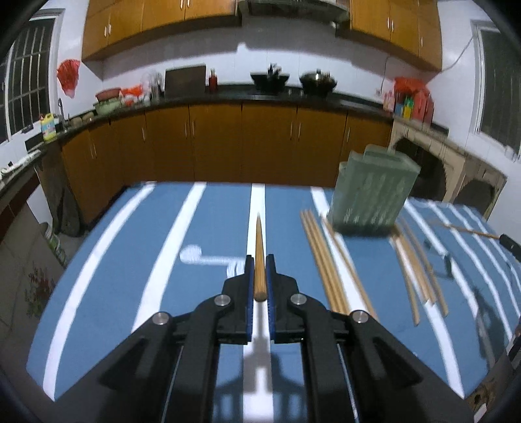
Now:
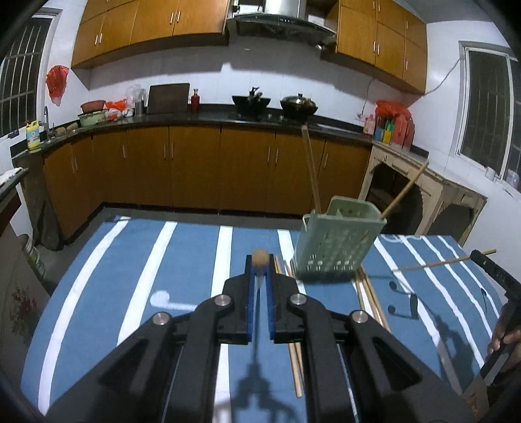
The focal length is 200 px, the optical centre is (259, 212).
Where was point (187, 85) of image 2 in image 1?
[204, 67]
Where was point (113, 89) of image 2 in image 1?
[128, 76]
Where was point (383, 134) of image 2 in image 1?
[403, 110]
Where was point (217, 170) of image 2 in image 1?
[240, 146]
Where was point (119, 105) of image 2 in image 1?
[135, 91]
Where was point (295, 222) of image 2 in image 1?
hidden
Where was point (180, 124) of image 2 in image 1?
[200, 102]
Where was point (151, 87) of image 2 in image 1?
[167, 71]
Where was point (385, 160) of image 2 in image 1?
[406, 135]
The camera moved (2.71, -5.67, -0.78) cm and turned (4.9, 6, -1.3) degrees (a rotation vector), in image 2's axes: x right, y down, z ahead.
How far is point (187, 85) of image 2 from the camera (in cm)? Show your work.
In image 1: (204, 67)
Lens distortion: too large to triangulate
Depth by eye ~ 152.2 cm
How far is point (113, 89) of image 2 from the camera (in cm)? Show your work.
In image 1: (128, 76)
Lens distortion: too large to triangulate
Depth by eye ~ 140.7 cm
